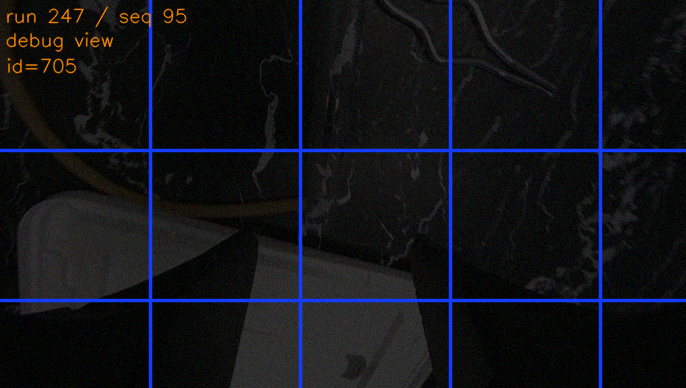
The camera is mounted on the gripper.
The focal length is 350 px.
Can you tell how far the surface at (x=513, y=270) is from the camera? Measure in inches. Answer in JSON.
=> {"value_in": 10.5}
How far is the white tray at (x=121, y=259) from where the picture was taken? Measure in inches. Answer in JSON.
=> {"value_in": 8.8}
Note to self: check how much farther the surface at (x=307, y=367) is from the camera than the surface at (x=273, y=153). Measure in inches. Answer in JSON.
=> {"value_in": 3.1}
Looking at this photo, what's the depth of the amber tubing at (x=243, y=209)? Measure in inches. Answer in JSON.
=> {"value_in": 8.7}
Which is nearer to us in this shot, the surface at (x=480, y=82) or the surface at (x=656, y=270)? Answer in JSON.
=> {"value": "surface at (x=480, y=82)"}
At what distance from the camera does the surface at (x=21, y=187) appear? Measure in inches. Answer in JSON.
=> {"value_in": 8.0}
